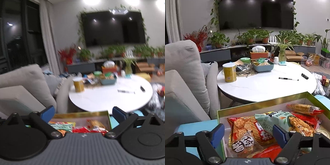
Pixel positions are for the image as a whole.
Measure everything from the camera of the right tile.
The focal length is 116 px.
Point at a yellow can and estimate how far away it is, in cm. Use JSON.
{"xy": [229, 72], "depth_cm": 73.4}
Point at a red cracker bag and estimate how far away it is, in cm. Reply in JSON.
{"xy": [246, 127], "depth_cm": 26.3}
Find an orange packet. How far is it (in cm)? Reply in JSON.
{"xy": [303, 108], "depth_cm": 28.1}
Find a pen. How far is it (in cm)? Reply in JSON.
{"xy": [288, 79], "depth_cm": 76.7}
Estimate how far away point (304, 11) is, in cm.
190.6
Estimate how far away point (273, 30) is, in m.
2.10
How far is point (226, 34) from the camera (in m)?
2.00
